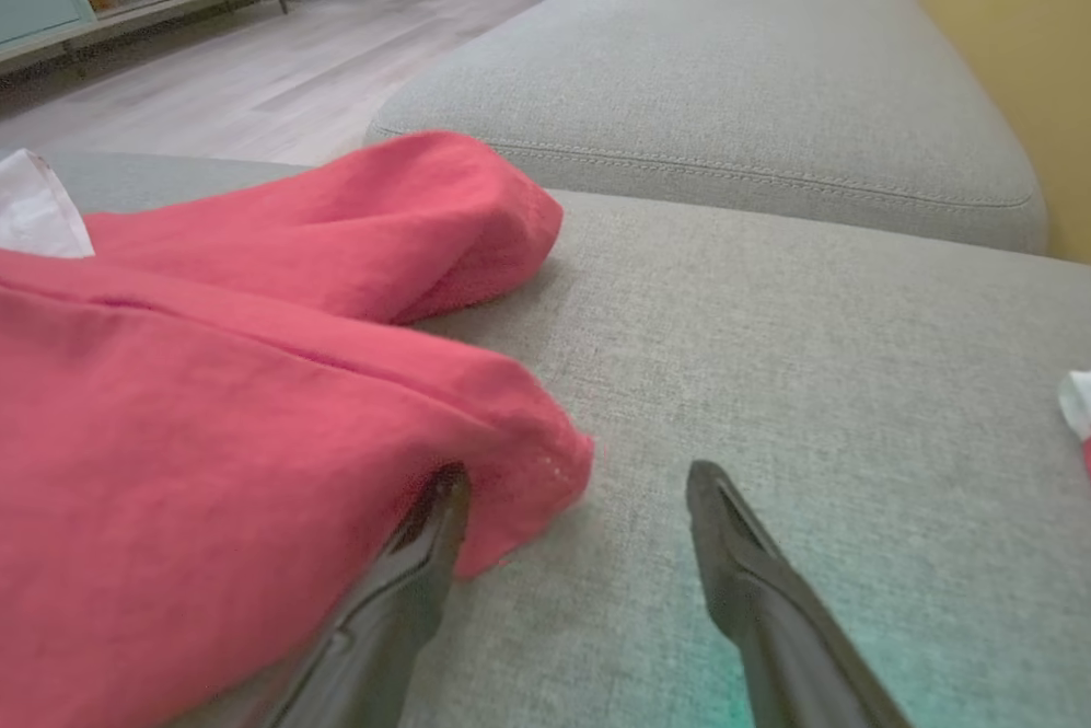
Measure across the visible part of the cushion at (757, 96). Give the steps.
True size ≈ 47.1 cm
Opposite edges: (450, 55), (1010, 131)
Size in pixels = √((1010 - 450)² + (131 - 55)²) = 565 px
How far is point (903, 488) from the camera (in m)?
0.126
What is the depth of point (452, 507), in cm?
9.4
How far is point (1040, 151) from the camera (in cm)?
45.7
